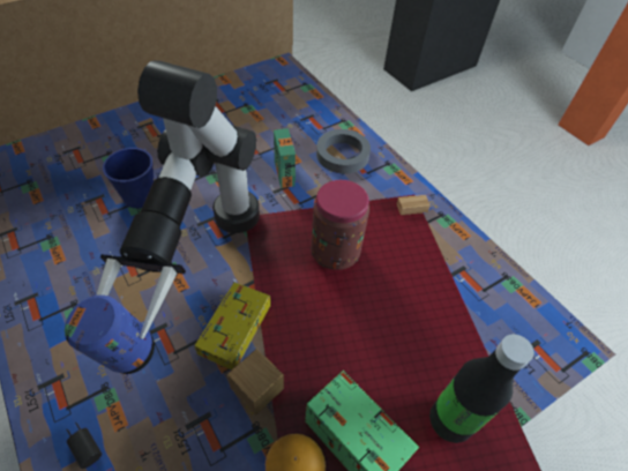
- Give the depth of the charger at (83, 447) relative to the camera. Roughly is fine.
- 58 centimetres.
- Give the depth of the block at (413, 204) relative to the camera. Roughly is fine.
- 87 centimetres.
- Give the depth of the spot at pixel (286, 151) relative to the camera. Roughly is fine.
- 85 centimetres.
